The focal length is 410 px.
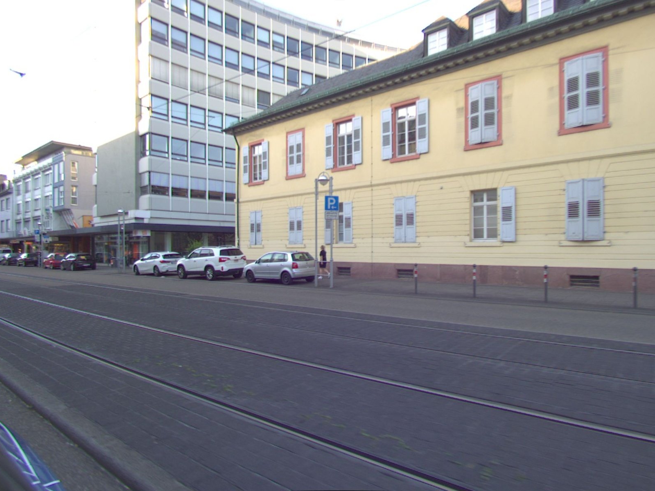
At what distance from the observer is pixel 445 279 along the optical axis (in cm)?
1673

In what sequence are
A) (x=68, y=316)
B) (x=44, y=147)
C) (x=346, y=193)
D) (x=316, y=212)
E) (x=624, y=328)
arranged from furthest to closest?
(x=44, y=147) > (x=316, y=212) > (x=346, y=193) > (x=68, y=316) > (x=624, y=328)

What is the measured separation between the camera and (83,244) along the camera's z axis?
49.8 m

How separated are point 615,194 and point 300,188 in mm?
14533

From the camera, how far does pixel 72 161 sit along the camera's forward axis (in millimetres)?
48967

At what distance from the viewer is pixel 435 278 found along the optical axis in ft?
55.9

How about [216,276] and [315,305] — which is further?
[216,276]

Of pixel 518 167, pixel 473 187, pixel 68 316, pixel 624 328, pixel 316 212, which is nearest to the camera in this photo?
pixel 624 328

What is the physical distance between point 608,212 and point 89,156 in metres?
55.3

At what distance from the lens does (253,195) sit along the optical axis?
25281mm

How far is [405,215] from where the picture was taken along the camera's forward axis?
59.2 ft

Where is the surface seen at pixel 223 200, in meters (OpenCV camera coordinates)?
(-9.99, -4.20, 39.91)

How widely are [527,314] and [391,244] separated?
9554mm

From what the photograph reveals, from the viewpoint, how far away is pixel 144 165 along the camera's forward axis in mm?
35485

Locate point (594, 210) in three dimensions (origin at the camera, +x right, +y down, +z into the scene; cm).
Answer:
(887, -113, 1325)

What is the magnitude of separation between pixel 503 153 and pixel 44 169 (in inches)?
2255

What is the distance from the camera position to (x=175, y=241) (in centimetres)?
4366

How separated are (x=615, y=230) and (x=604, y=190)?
134 cm

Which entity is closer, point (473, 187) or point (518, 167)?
point (518, 167)

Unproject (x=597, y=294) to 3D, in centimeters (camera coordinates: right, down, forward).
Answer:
(828, 146, 1221)

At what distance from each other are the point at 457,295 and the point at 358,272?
7286 mm

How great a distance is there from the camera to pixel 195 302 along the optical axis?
11.3 m

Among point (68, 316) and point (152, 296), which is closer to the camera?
point (68, 316)
